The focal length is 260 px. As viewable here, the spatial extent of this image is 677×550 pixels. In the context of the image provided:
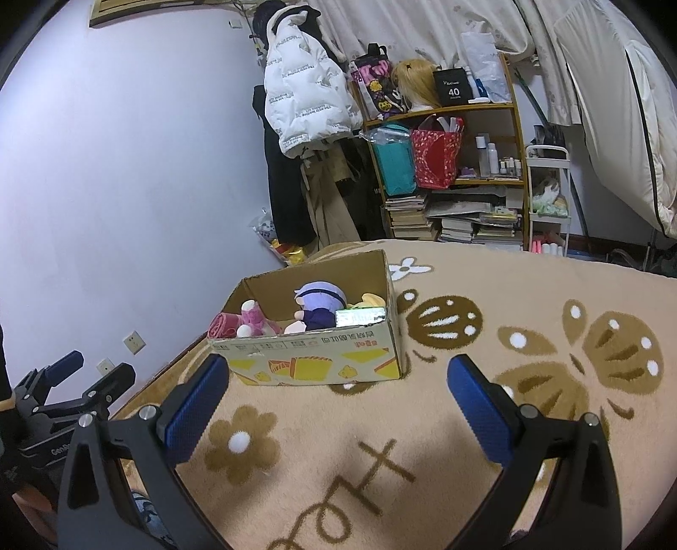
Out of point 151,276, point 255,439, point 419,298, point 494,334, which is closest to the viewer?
point 255,439

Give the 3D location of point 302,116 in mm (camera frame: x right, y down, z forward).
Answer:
(-136, -611, 827)

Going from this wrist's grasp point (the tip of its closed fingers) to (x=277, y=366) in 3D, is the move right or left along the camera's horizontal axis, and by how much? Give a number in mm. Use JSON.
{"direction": "left", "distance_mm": 82}

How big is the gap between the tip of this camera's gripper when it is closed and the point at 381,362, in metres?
0.183

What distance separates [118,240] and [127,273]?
149mm

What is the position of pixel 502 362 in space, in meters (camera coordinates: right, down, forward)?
(0.209, 0.104, 0.274)

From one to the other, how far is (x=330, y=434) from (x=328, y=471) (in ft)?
0.163

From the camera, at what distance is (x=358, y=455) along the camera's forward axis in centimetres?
24.0

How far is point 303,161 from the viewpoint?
1.106m

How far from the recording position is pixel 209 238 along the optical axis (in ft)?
3.816

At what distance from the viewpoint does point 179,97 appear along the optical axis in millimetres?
866

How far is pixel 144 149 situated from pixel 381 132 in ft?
3.570

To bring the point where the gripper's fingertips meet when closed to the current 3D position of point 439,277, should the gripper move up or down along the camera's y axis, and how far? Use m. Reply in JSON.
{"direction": "up", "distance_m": 0.042}

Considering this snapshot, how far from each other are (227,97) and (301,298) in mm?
1368

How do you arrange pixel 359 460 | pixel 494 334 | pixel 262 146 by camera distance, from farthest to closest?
1. pixel 262 146
2. pixel 494 334
3. pixel 359 460

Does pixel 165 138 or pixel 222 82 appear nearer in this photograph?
pixel 165 138

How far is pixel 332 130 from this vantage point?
843 mm

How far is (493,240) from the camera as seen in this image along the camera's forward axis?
1.050 m

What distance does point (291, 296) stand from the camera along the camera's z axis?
434 mm

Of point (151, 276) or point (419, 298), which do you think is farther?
point (151, 276)

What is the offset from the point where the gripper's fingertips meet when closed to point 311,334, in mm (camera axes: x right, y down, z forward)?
(-30, 21, 143)

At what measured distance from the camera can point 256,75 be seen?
3.760ft

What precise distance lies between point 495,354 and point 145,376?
1376 mm

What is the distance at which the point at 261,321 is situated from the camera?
0.336 m

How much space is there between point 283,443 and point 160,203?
3.766 feet

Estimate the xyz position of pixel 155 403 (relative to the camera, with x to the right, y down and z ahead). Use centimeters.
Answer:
(-35.7, 23.9, 37.1)

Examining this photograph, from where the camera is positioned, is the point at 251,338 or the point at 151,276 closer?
the point at 251,338
